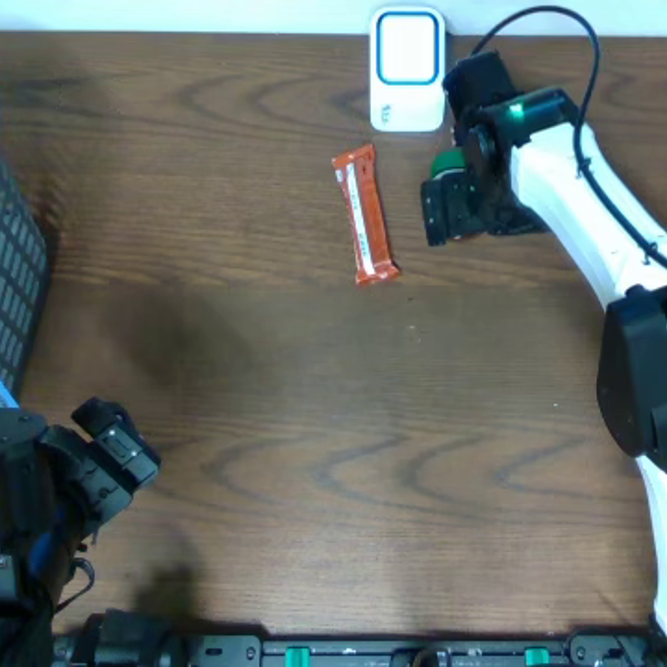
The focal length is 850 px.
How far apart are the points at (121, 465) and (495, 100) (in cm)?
43.8
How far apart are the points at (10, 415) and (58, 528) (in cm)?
8.3
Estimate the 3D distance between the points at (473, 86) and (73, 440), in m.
0.45
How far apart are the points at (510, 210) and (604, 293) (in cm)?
22.8
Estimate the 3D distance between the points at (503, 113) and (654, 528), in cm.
35.0
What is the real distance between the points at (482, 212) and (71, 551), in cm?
49.4
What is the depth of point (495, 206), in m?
0.80
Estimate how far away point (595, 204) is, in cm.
60.6
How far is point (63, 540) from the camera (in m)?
0.51
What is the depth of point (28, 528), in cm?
45.0
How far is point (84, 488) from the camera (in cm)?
55.7
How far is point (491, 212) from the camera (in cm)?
81.4
